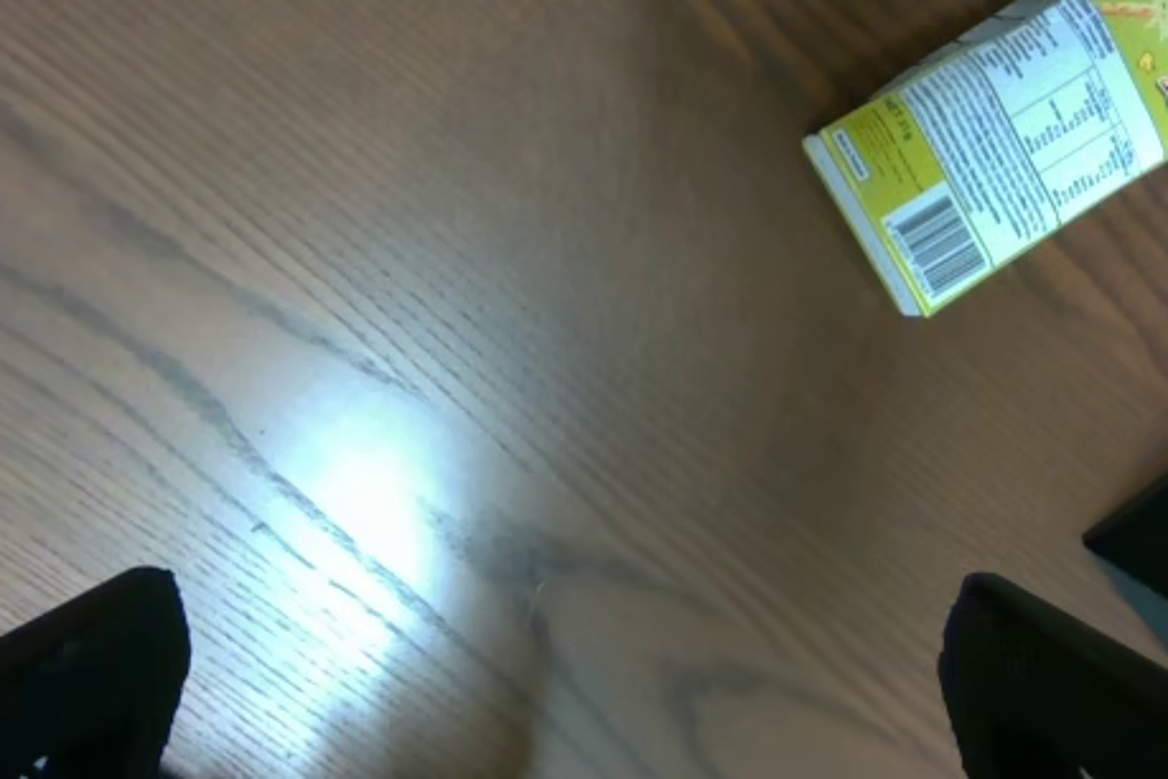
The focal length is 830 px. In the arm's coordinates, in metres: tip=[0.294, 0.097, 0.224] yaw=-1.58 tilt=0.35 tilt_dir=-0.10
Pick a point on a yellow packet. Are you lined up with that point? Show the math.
Yellow packet: at (1103, 75)
Where the gripper would land: (536, 340)
Gap right in the image ~ 0.198 m
Gap up in the image ~ 0.100 m
Image right, in the arm's axes = (cos(yaw), sin(yaw)) = (cos(-1.58), sin(-1.58)) = (-0.009, -1.000)
Image up, in the arm's axes = (-sin(yaw), cos(yaw)) = (1.000, -0.009)
Move = gap right * image right + gap up * image up = 0.198 * (-0.009, -1.000) + 0.100 * (1.000, -0.009) = (0.098, -0.199) m
Target = tip + move = (0.294, 0.097) + (0.098, -0.199) = (0.392, -0.102) m
Length of the move = sqrt(0.098**2 + (-0.199)**2) = 0.222 m
Lined up (within 0.02 m)? 0.222 >= 0.02, so no
